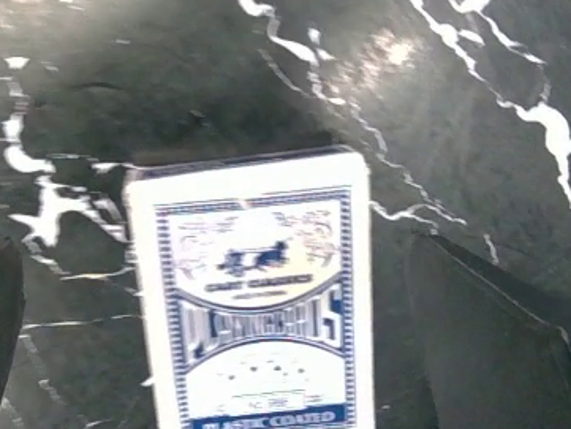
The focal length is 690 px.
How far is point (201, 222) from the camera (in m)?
0.189
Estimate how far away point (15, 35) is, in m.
0.190
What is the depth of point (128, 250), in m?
0.210
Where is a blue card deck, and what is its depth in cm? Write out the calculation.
Position in the image: (250, 225)
Endpoints: (145, 314), (368, 292)
Apparent size = sqrt((368 - 145)**2 + (314 - 292)**2) = 224 px
Actual size ~ 6.5 cm
Distance = focal length * actual size / apparent size = 690 * 6.5 / 224 = 20.0 cm
